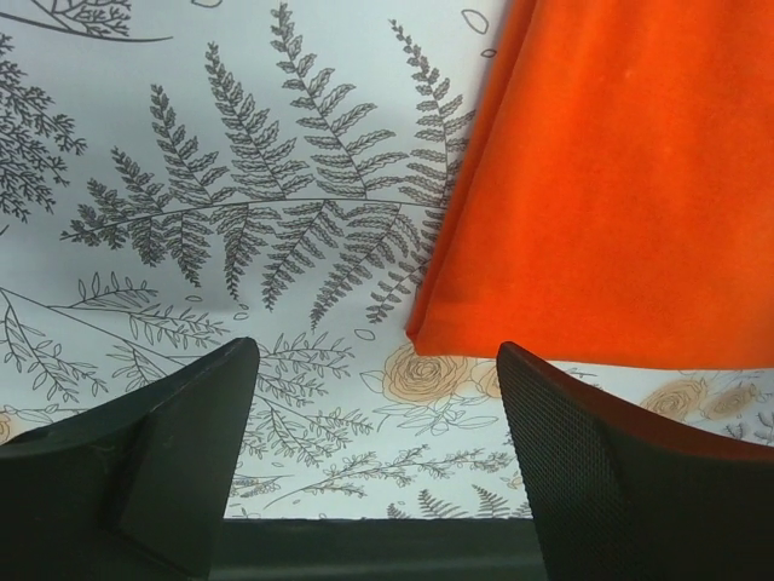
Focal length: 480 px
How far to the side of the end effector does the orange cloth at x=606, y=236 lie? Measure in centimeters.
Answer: About 8.3 cm to the right, I think.
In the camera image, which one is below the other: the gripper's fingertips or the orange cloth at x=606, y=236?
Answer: In the camera image, the gripper's fingertips are below the orange cloth at x=606, y=236.
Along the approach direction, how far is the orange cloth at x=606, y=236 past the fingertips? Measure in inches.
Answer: 1.7 in from the fingertips.
